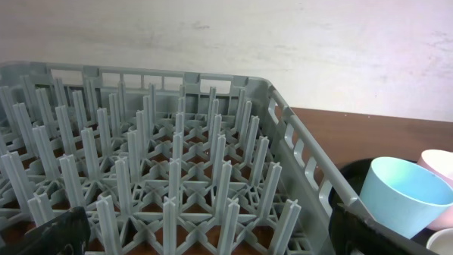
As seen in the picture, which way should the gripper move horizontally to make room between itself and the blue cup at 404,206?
left
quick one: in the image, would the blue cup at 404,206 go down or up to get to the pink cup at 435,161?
up
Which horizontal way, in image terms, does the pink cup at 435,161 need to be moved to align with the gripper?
left
